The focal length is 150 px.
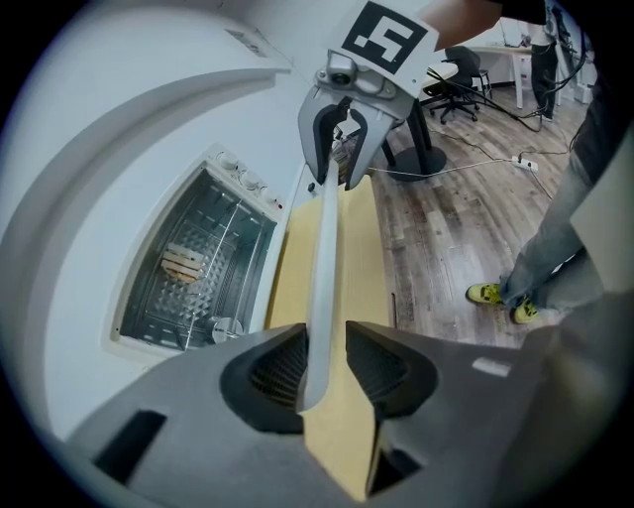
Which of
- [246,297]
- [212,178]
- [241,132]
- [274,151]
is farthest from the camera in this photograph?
[274,151]

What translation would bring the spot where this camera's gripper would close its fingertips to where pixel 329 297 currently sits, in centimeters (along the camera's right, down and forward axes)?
(-0.2, -1.8, 0.3)

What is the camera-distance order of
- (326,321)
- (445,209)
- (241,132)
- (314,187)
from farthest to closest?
(314,187), (445,209), (241,132), (326,321)

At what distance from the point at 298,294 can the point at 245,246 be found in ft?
0.977

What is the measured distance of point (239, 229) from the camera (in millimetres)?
411

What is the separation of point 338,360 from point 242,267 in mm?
377

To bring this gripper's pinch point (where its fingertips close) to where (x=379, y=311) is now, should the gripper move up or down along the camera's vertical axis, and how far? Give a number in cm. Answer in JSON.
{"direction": "down", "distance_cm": 2.2}

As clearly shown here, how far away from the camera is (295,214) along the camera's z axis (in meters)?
0.421

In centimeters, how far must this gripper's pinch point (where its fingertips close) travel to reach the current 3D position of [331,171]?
17.5

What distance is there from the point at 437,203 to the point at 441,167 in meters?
0.420

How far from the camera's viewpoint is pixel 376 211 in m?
0.254

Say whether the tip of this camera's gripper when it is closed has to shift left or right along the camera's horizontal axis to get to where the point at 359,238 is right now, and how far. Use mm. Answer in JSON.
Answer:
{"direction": "right", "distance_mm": 56}

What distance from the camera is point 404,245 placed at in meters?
0.914

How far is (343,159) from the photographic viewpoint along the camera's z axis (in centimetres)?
146.2

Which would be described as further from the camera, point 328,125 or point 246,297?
point 246,297

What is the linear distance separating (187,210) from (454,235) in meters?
1.201

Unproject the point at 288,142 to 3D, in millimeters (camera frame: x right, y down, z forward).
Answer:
(-288, -964, 1132)

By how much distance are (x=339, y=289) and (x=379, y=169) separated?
1573 millimetres

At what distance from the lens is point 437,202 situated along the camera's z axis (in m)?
0.885

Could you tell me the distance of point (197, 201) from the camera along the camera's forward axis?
282 mm

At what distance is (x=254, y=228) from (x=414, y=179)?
130.7 centimetres

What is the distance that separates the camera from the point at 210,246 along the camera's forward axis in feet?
1.386

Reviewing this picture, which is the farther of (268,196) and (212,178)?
(268,196)

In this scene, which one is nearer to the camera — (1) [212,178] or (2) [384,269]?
(2) [384,269]

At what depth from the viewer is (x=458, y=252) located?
689 mm

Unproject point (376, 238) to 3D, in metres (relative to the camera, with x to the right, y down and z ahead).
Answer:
(0.088, -0.021, 0.228)

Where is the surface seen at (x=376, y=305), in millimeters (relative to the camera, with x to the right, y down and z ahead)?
(72, 70, 182)
